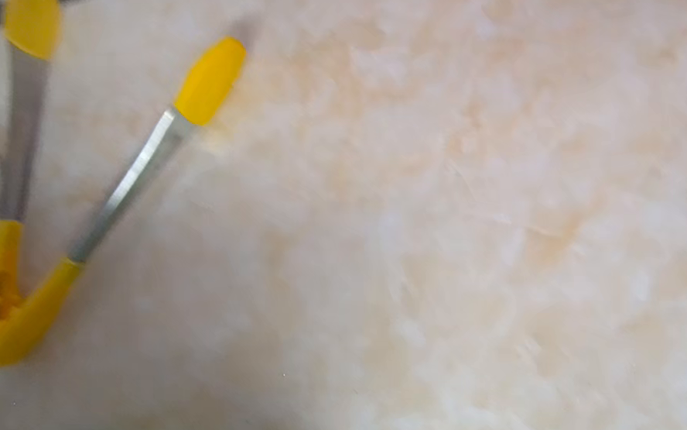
Q: Does the point at <603, 359> or the point at <110, 133> sit farther from the camera?
A: the point at <110, 133>
Q: How far is the point at <176, 88> beyond the point at <546, 205> as seen from the camera in mm? A rough figure will do. Say it as you would aloud.
A: one hundred twenty millimetres
Q: Find the distance between the point at <538, 121> and the camera. (in mm) A rough figure will do. Say it as you would aloud.
A: three hundred forty-seven millimetres
Q: Does the point at <348, 395> sit beyond the 300 millimetres mark from the camera?
A: yes
Q: is the camera less than 310 millimetres away from the point at <251, 313>
A: no
